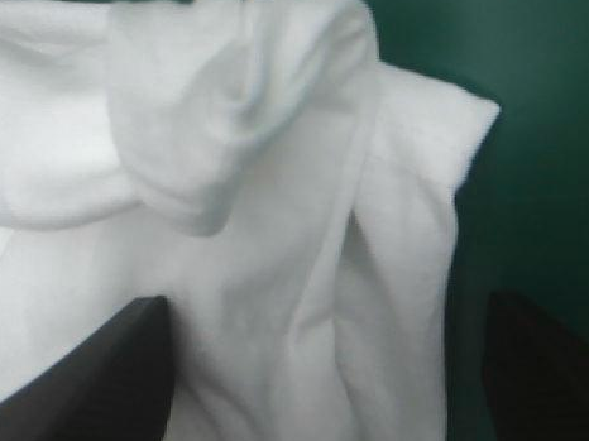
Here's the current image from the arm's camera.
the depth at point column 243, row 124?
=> ~4.0 inches.
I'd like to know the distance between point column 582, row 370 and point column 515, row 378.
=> ~0.7 inches.
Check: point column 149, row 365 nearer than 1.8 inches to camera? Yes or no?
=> No.
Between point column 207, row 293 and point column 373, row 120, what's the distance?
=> ~1.8 inches.
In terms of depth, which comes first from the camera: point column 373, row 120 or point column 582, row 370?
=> Point column 582, row 370.
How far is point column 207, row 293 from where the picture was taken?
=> ~4.7 inches.
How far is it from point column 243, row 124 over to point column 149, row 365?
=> ~1.8 inches.
